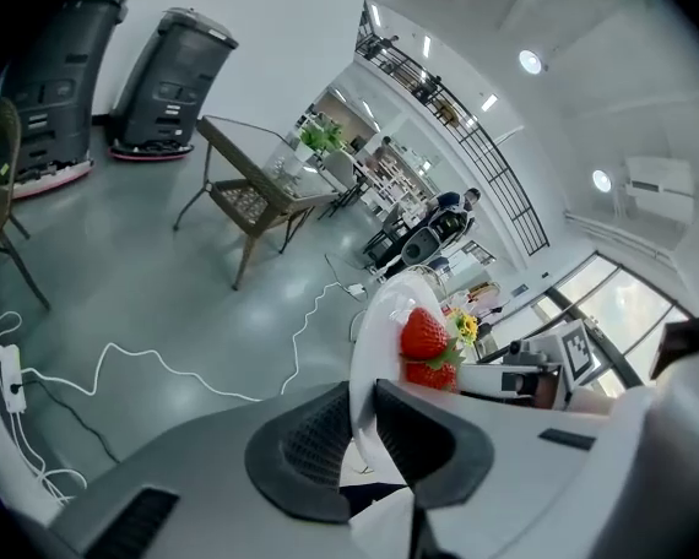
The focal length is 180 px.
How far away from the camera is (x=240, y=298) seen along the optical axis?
0.970 metres

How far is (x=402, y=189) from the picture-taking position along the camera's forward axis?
4640mm

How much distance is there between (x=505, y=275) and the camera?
443.3 centimetres

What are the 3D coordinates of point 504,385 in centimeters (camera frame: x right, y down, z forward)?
(14.8, 10.1, 12.6)

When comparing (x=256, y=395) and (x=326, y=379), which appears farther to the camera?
(x=326, y=379)

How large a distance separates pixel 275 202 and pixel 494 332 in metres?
5.361

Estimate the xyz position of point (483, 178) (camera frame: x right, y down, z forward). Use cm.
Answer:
(345.9, -274.6, 385.8)

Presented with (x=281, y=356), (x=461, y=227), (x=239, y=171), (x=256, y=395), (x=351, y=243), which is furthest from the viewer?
(x=351, y=243)

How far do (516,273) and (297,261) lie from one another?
594.5cm

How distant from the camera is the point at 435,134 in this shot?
389.4cm

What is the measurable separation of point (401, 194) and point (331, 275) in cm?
403.1

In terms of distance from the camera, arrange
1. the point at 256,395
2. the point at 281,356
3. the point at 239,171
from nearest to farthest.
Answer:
1. the point at 239,171
2. the point at 256,395
3. the point at 281,356

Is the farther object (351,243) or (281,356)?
(351,243)

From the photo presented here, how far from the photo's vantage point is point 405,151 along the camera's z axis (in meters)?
4.444

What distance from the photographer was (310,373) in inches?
38.38

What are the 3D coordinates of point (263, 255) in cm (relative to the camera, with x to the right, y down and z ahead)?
(-62.0, -17.5, 127.6)

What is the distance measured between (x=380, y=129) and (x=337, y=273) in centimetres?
480.9

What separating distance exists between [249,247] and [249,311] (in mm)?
353

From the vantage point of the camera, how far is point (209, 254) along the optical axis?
0.969 metres

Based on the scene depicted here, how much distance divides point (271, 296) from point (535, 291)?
6008 mm

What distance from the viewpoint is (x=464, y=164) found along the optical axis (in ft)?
12.945

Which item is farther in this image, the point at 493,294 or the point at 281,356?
the point at 493,294

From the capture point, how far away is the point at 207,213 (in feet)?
3.645
